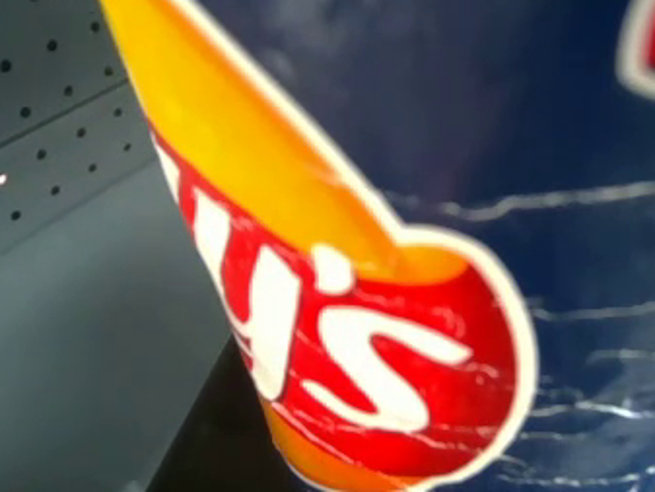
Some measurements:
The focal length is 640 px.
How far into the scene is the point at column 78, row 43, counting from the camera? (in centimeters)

33.1

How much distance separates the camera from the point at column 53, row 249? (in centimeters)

36.0

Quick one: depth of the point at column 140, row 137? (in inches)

15.2

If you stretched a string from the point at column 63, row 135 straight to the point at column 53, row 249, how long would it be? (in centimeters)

6.2

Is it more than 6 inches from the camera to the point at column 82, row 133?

Yes.

